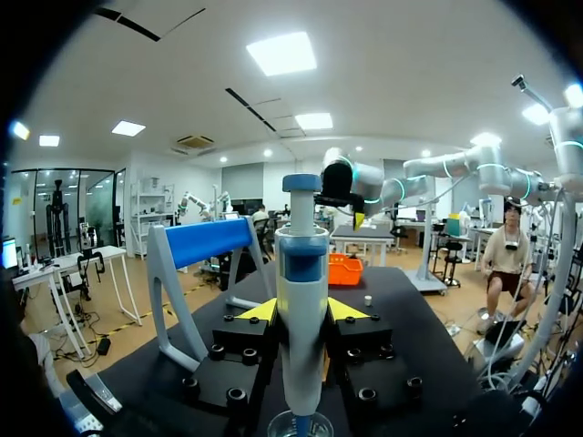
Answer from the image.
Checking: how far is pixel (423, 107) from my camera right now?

The depth is 2.091 m.

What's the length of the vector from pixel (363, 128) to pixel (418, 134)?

About 1.220 m.

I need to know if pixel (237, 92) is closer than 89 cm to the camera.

Nope

